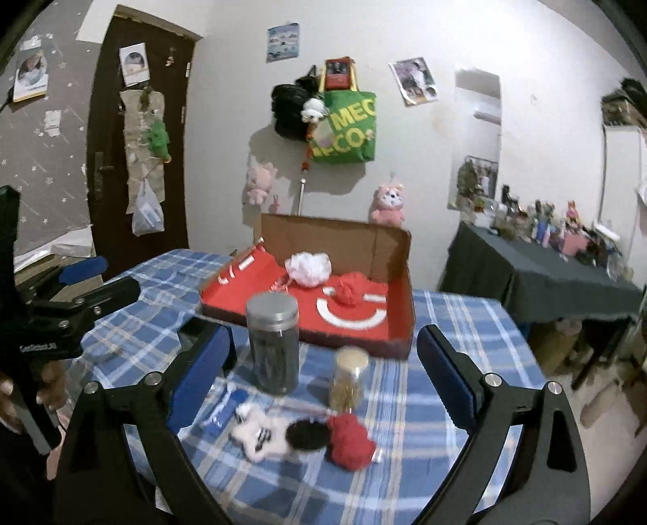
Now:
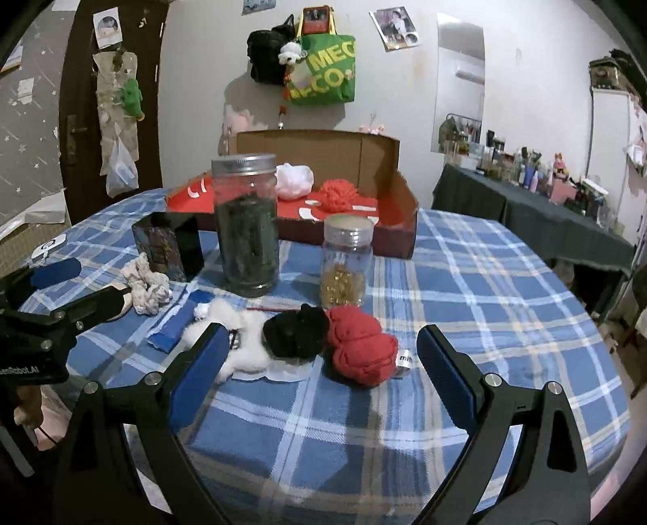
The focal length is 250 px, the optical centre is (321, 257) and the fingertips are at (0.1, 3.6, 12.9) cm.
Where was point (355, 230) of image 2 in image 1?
[356, 369]
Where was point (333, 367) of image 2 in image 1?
[331, 457]
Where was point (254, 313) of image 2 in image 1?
[279, 418]
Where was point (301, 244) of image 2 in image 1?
[317, 347]
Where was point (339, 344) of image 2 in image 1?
[336, 444]
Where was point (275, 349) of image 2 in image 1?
[294, 444]
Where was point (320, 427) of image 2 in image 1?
[319, 492]
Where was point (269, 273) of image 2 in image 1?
[291, 382]
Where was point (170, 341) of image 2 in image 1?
[218, 429]
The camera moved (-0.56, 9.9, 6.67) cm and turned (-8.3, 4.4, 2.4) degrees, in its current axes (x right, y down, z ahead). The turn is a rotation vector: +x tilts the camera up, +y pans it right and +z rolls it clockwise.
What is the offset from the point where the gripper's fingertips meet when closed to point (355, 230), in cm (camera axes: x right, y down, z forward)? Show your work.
Same point in image 1: (356, 369)
Lens distortion: too large to triangulate
Depth by eye ≈ 18.4 cm
Right of the camera = (x - centre x) * depth / focal length = (355 - 321) * 18.4 / 250 = 2.5 cm
Down from the camera = (y - centre y) * depth / focal length = (230 - 257) * 18.4 / 250 = -2.0 cm
From the fingertips = (right, down, depth) - fingertips = (2.5, -2.0, 18.4) - (0.1, 3.6, 12.9) = (2.4, -5.6, 5.5) cm
Would closing now pinch that exact spot? no
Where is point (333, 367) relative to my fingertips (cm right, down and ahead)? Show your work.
Same point in image 1: (331, 457)
Lens distortion: too large to triangulate
Depth by eye ≈ 16.4 cm
Right of the camera ≈ 0.9 cm
Down from the camera ≈ 7.7 cm
From the fingertips = (right, down, depth) - fingertips = (0.9, 7.7, 16.4) - (0.1, 3.6, 12.9) = (0.8, 4.1, 3.5) cm
Would closing now pinch that exact spot? no
